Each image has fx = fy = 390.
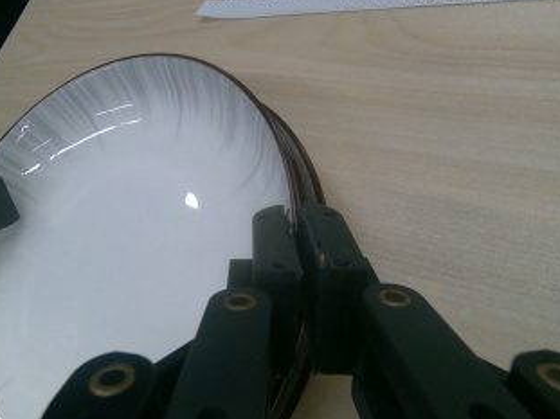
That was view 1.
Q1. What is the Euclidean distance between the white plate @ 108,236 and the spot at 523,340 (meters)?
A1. 0.177 m

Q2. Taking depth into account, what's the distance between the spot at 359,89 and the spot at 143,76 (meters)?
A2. 0.102 m

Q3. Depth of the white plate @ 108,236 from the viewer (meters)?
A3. 0.193 m

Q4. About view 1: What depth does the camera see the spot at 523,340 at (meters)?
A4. 0.123 m

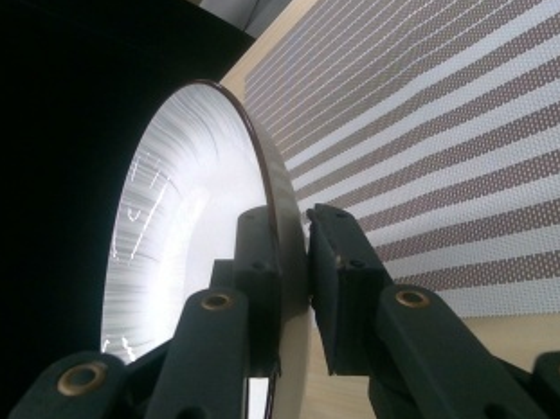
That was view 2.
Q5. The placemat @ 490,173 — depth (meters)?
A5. 0.209 m

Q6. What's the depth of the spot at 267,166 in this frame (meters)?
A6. 0.103 m

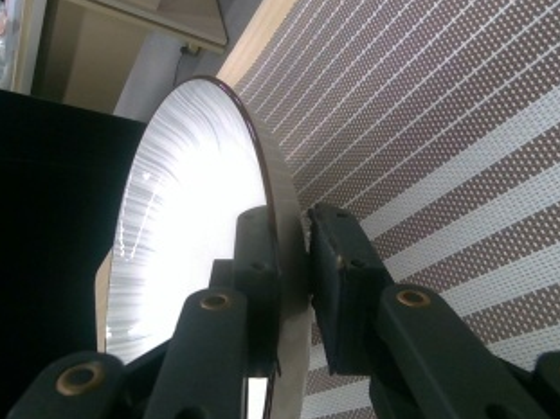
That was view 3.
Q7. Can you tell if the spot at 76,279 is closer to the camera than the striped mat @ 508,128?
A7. no

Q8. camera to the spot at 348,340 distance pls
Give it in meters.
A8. 0.078 m

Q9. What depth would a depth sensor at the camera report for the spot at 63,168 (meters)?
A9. 1.296 m

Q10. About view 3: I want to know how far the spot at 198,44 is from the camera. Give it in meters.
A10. 1.486 m

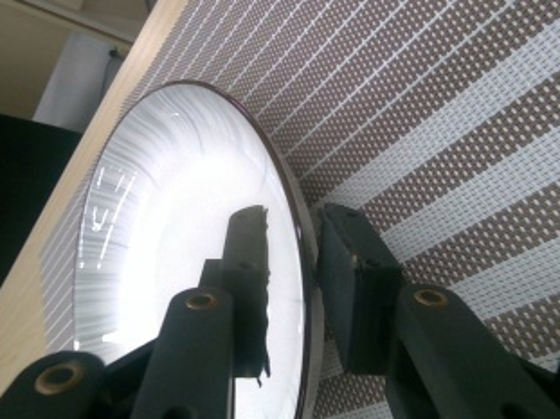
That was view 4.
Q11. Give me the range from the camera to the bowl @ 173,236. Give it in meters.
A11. 0.210 m

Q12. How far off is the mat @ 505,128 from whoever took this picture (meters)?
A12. 0.107 m

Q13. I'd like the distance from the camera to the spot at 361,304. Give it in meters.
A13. 0.075 m

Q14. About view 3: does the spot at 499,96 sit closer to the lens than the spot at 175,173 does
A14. yes

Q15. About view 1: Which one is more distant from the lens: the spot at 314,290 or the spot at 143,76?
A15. the spot at 143,76

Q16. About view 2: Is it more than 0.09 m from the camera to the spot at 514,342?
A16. yes

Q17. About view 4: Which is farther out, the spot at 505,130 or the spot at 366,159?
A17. the spot at 366,159

